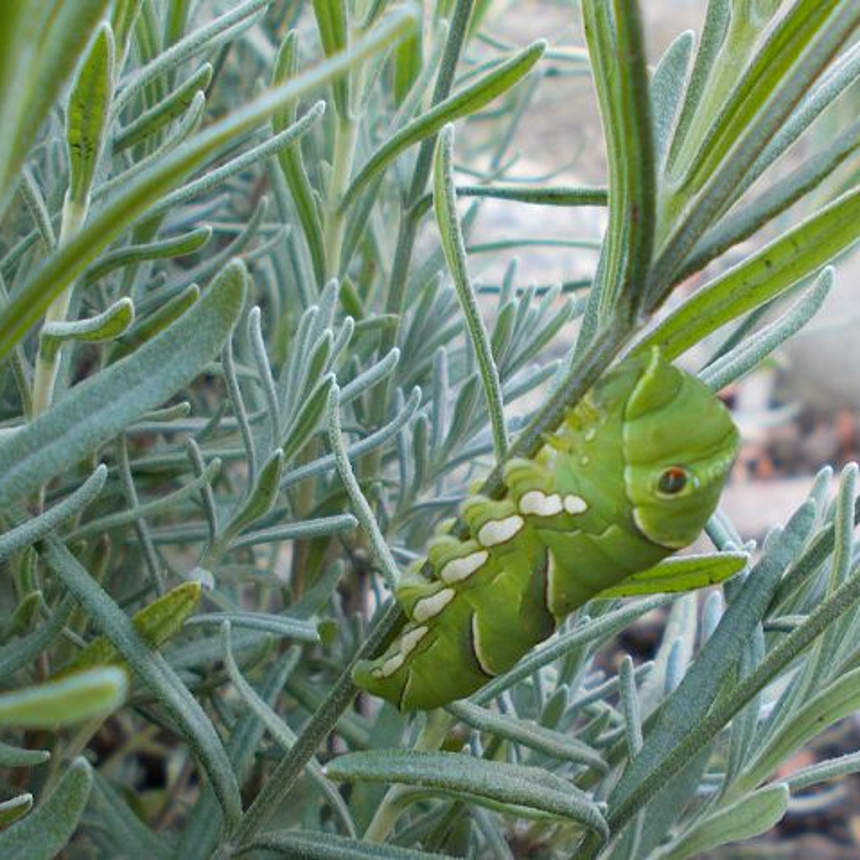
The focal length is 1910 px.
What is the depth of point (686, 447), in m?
0.164
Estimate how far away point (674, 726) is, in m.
0.174
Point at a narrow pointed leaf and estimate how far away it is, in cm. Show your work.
Location: (473, 783)
Edge pixels: (329, 762), (595, 805)
Span in the image = sqrt((595 - 329)^2 + (805 - 762)^2) = 269 px
Real span ≈ 2.3 cm
Depth = focal length * real span / span in the image = 1910 * 2.3 / 269 = 16.3 cm
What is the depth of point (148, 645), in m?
0.171
